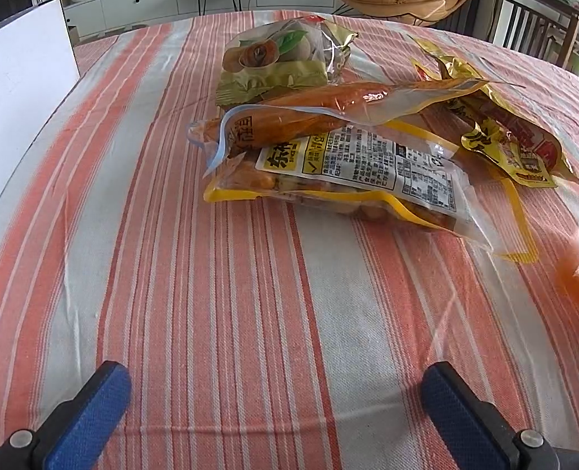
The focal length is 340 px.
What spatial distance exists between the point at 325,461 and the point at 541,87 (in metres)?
0.507

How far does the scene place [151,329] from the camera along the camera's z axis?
4.64 inches

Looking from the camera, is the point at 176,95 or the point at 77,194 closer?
the point at 77,194

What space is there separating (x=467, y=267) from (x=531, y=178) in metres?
0.097

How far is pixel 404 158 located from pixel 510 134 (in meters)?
0.110

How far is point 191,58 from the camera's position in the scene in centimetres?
30.5

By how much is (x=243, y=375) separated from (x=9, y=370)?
3.99 inches

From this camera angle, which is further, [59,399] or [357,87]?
[357,87]

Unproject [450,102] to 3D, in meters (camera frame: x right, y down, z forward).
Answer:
(0.122, -0.103, 0.227)

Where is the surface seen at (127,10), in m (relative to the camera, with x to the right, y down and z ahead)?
(-1.192, -1.755, 1.996)

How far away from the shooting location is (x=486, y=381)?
0.347ft

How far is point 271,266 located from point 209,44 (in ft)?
1.007

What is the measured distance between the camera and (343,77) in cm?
26.4

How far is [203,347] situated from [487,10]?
2651mm

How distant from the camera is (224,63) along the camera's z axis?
0.203 metres

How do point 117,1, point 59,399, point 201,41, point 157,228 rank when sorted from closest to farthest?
point 59,399 → point 157,228 → point 201,41 → point 117,1

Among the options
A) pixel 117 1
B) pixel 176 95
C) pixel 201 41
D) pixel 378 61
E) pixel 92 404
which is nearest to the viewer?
pixel 92 404

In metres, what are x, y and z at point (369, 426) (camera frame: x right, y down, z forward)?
(0.027, 0.062, 0.097)

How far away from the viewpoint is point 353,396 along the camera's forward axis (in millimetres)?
104

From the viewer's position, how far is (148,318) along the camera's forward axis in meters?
0.120

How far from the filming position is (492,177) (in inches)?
7.38

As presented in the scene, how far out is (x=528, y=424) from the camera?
0.304 ft
